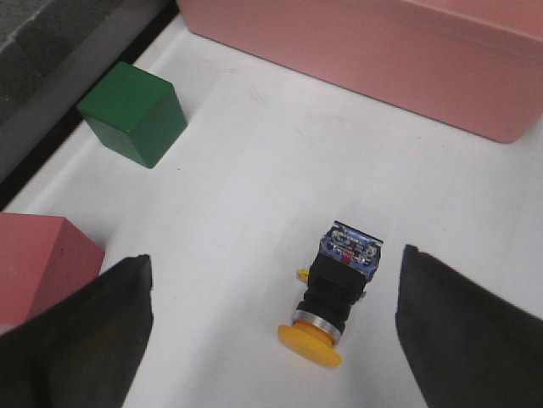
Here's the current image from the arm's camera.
Does the button at (335, 293) lie on the left-hand or right-hand side of the gripper?
A: left B: right
B: right
If the end effector travels 80 mm straight along where it's pointed, does it stop short of the button at (335, 293)?
A: No B: Yes
B: Yes
